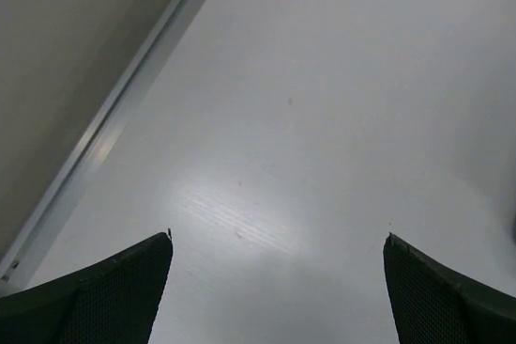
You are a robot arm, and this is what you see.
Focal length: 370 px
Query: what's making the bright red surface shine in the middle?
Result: it's pale grey, not red
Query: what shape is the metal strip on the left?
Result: long and straight
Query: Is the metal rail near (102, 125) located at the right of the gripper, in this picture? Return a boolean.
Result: false
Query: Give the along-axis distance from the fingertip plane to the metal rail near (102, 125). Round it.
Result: around 26cm
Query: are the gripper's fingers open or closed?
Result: open, with a gap between them
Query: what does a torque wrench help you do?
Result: it lets you tighten a bolt to a set amount of torque.
